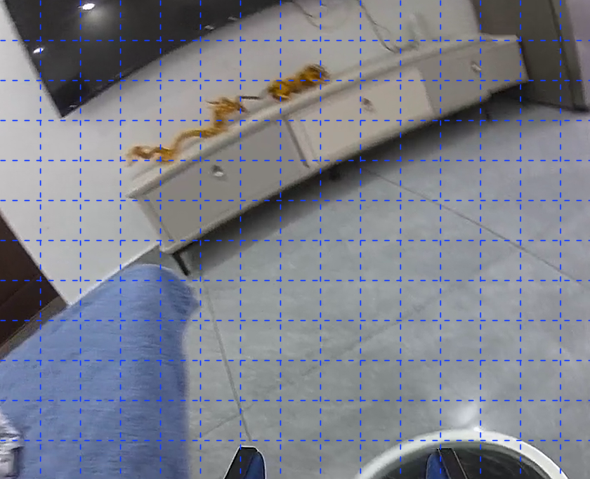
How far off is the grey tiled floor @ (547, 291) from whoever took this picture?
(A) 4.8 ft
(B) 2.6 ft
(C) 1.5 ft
B
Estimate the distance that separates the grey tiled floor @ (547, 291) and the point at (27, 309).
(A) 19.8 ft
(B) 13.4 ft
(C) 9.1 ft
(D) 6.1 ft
C
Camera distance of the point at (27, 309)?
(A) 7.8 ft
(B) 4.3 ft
A
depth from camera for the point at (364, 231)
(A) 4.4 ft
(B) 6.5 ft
A
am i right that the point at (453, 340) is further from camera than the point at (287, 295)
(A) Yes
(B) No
B
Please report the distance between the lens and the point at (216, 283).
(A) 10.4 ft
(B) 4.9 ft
B
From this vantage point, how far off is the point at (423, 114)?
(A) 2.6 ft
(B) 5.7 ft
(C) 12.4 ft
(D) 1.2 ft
B
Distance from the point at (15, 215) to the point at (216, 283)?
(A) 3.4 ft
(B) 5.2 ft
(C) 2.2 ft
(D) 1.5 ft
A
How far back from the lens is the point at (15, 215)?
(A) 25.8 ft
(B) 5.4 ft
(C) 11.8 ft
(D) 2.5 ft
B
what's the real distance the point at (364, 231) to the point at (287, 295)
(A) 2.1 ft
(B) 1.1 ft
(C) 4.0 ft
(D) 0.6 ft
B
